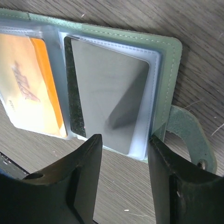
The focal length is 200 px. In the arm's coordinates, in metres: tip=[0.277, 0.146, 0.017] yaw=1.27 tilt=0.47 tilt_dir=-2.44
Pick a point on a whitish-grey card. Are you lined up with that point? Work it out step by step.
Whitish-grey card: at (112, 100)
Where the gripper would land: (124, 137)
Offset right in the image ≈ -0.009 m
Offset up in the image ≈ 0.031 m
Image right, in the arm's axes = (cos(yaw), sin(yaw)) = (cos(1.27), sin(1.27)) = (0.296, 0.955)
Image up, in the arm's axes = (-sin(yaw), cos(yaw)) = (-0.955, 0.296)
Move = offset right × image right + offset up × image up = -0.009 × (0.296, 0.955) + 0.031 × (-0.955, 0.296) = (-0.032, 0.001) m
Goal = tip + move = (0.277, 0.146) + (-0.032, 0.001) = (0.245, 0.147) m
Distance to move = √((-0.032)² + 0.001²) = 0.032 m
Lined up (within 0.02 m)? 0.032 ≥ 0.02, so no
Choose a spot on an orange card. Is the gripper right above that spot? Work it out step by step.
Orange card: at (25, 89)
Where the gripper would land: (124, 137)
Offset right in the image ≈ -0.075 m
Offset up in the image ≈ 0.029 m
Image right, in the arm's axes = (cos(yaw), sin(yaw)) = (cos(1.27), sin(1.27)) = (0.296, 0.955)
Image up, in the arm's axes = (-sin(yaw), cos(yaw)) = (-0.955, 0.296)
Move = offset right × image right + offset up × image up = -0.075 × (0.296, 0.955) + 0.029 × (-0.955, 0.296) = (-0.050, -0.063) m
Goal = tip + move = (0.277, 0.146) + (-0.050, -0.063) = (0.227, 0.083) m
Distance to move = √((-0.050)² + (-0.063)²) = 0.080 m
Lined up (within 0.02 m)? 0.080 ≥ 0.02, so no
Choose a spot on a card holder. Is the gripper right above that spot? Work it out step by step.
Card holder: at (168, 56)
Where the gripper would land: (124, 137)
Offset right in the image ≈ 0.025 m
Offset up in the image ≈ 0.065 m
Image right, in the arm's axes = (cos(yaw), sin(yaw)) = (cos(1.27), sin(1.27)) = (0.296, 0.955)
Image up, in the arm's axes = (-sin(yaw), cos(yaw)) = (-0.955, 0.296)
Move = offset right × image right + offset up × image up = 0.025 × (0.296, 0.955) + 0.065 × (-0.955, 0.296) = (-0.055, 0.043) m
Goal = tip + move = (0.277, 0.146) + (-0.055, 0.043) = (0.222, 0.189) m
Distance to move = √((-0.055)² + 0.043²) = 0.070 m
Lined up (within 0.02 m)? 0.070 ≥ 0.02, so no
